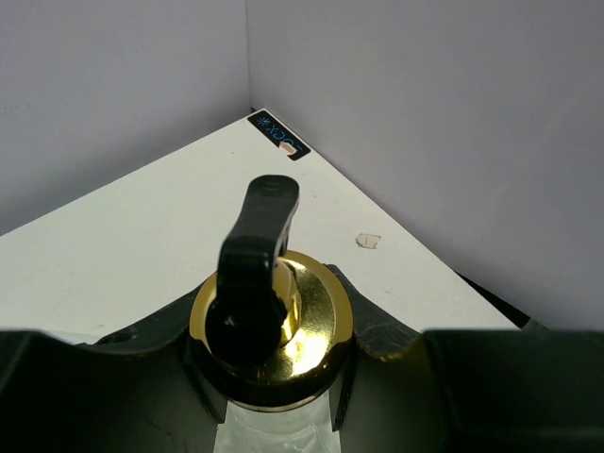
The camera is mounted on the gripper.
> Quick one: pixel column 20, row 52 or pixel column 195, row 90, which is farther out from the camera? Return JSON.
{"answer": "pixel column 195, row 90"}
> Quick one: pixel column 585, row 208 or pixel column 117, row 263, which is farther out from the camera? Return JSON.
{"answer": "pixel column 117, row 263"}
> Quick one: pixel column 408, row 171 or pixel column 555, row 118, which is farther out from the camera? Return JSON.
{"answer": "pixel column 408, row 171"}
> Tell me the distance between pixel column 195, row 90 and pixel column 408, row 171. In cm, please. Return JSON.
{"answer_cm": 30.8}
